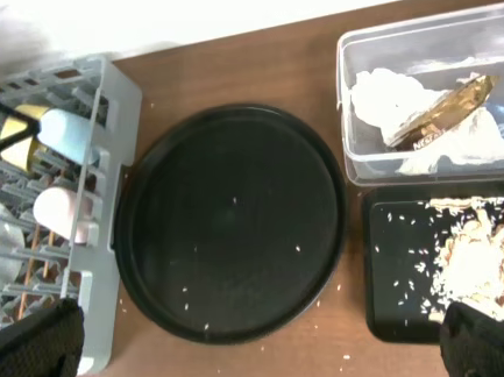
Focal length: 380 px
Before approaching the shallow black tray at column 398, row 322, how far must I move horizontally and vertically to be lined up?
right by 0.165m, down by 0.271m

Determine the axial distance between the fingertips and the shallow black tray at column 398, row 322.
0.272m

